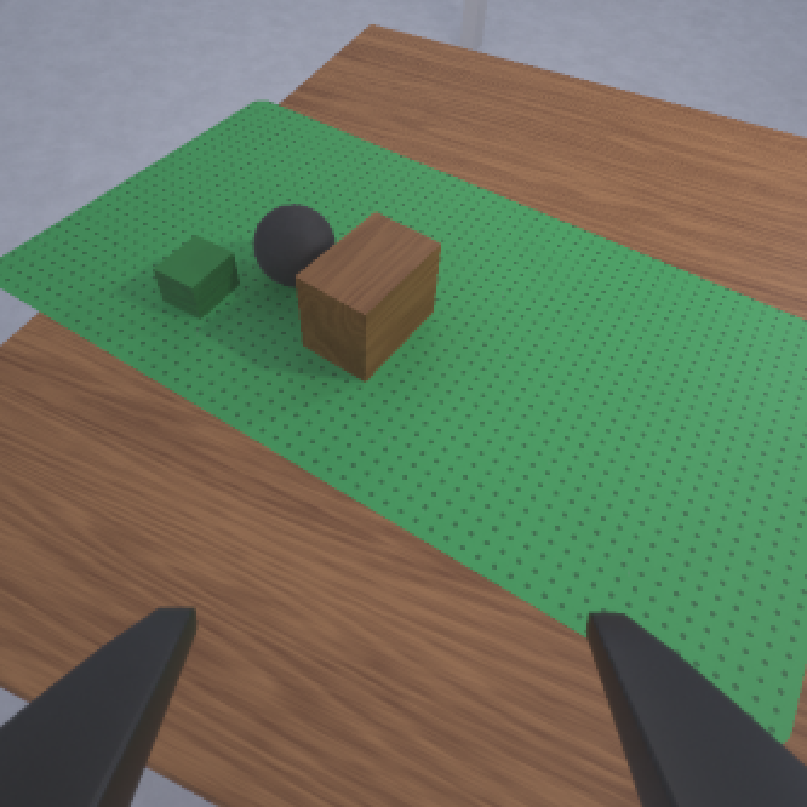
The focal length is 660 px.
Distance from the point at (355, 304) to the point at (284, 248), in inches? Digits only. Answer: 3
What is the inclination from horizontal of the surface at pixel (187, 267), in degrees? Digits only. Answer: 1
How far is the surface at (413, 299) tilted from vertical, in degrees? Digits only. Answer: 0
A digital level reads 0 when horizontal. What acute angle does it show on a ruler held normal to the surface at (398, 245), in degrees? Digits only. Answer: 90
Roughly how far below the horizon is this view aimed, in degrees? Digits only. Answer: 53
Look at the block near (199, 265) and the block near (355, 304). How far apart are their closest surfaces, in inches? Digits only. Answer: 3
